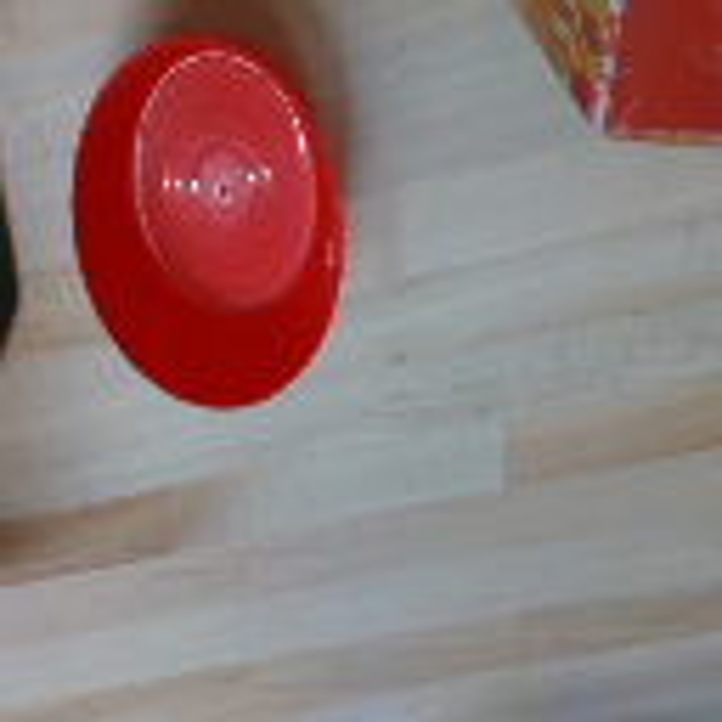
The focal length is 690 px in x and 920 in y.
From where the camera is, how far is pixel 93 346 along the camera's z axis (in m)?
0.38

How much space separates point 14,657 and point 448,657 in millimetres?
282

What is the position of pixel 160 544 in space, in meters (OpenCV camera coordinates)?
(-0.121, 0.084, 0.423)

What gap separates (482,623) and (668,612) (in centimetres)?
11.6

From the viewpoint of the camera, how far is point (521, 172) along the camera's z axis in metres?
0.34

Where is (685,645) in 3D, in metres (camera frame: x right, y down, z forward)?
(0.208, 0.138, 0.452)

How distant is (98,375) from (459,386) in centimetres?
19.8

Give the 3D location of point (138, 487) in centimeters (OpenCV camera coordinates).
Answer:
(-13.1, 5.6, 40.9)

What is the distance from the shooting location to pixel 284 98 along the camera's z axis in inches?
12.65

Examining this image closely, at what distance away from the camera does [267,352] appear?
34.6 cm

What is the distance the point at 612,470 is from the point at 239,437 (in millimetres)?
215

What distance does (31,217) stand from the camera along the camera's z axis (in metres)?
0.35

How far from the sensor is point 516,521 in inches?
16.43

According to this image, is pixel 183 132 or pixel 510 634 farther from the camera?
pixel 510 634

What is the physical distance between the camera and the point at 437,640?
1.477 ft

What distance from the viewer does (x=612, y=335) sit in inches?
14.76

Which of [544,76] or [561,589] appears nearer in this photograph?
[544,76]

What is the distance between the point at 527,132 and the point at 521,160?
0.034 ft

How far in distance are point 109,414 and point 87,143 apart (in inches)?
4.98

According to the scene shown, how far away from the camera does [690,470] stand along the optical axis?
1.329 feet
